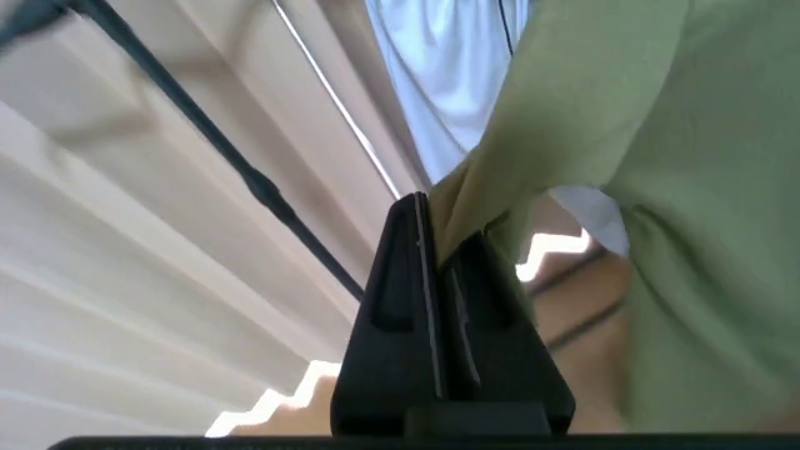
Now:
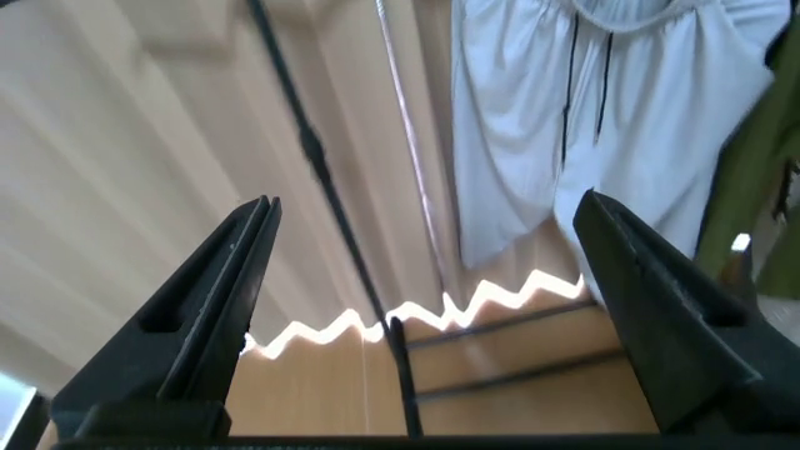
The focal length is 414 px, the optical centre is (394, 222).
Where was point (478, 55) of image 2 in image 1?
[405, 39]
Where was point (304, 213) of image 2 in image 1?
[286, 254]
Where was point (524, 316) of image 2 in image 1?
[540, 284]
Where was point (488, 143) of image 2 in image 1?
[446, 125]
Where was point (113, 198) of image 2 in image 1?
[83, 303]
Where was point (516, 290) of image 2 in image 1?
[524, 261]
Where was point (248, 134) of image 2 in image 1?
[199, 194]
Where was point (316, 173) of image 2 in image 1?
[278, 214]
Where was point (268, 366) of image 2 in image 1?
[302, 415]
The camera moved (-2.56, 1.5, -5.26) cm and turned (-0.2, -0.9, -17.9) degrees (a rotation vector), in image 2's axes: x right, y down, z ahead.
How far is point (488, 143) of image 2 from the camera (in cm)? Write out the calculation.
In image 1: (446, 125)
Lens distortion: small
With the camera's turn undone = (446, 125) rotated by (0.2, 0.9, 17.9) degrees = (480, 145)
Parallax in x = 480 − 488 = -8 px, too small to triangulate
Depth ≈ 80.8 cm
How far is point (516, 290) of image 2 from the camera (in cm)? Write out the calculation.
In image 1: (524, 261)
Lens distortion: small
With the camera's turn undone = (524, 261) rotated by (0.2, 0.9, 17.9) degrees = (513, 299)
Parallax in y = 299 − 290 = 9 px, too small to triangulate
Depth ≈ 130.4 cm
